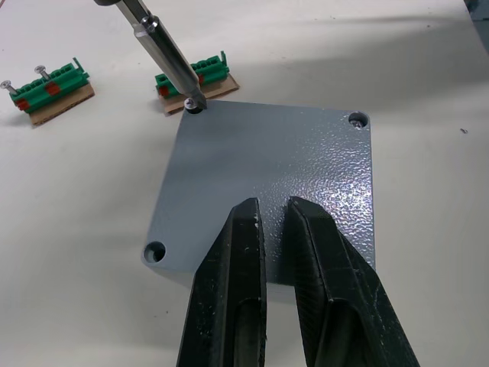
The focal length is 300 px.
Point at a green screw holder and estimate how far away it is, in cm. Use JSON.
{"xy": [211, 70], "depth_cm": 19.6}
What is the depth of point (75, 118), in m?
0.216
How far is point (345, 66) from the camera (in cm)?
21.9
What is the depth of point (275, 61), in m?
0.227
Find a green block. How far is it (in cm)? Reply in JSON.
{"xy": [41, 92], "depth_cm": 19.7}
